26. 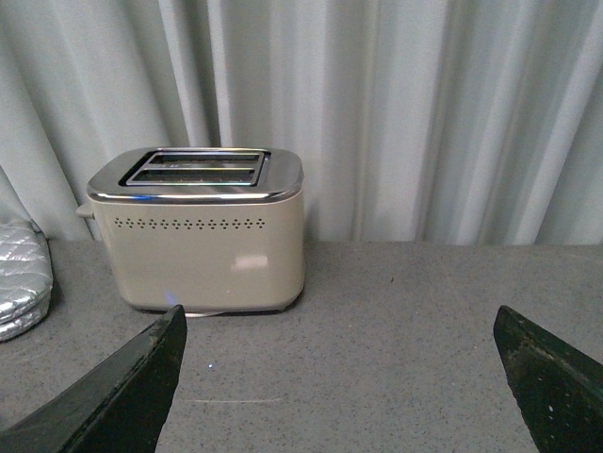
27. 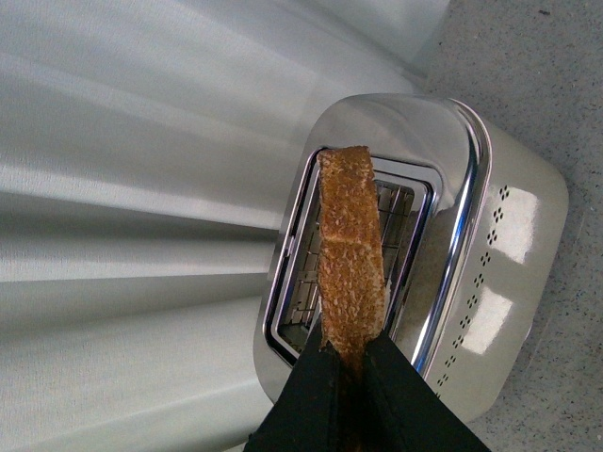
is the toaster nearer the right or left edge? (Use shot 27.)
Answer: right
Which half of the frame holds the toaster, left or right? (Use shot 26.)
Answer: left
